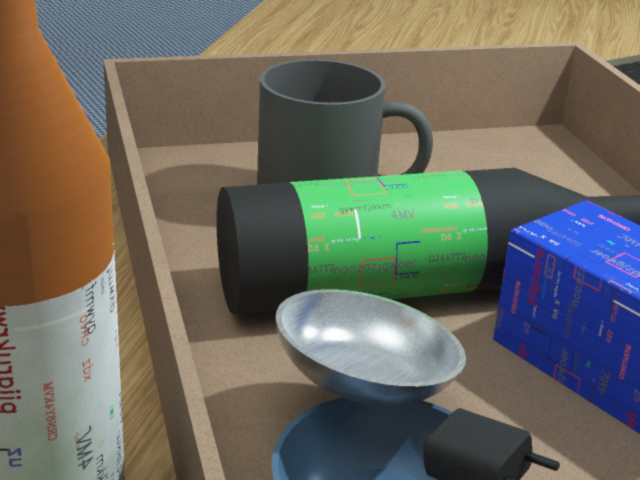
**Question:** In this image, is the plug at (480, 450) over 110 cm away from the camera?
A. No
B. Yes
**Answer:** A.

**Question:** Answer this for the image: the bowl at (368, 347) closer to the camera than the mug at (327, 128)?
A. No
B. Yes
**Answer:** B.

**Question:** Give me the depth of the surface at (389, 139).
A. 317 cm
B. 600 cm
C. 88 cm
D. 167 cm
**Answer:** C.

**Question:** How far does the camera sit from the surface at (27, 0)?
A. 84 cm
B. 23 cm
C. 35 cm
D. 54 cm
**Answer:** C.

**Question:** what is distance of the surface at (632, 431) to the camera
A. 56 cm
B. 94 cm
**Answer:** A.

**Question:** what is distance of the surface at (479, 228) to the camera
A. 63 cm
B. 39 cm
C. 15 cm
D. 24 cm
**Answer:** A.

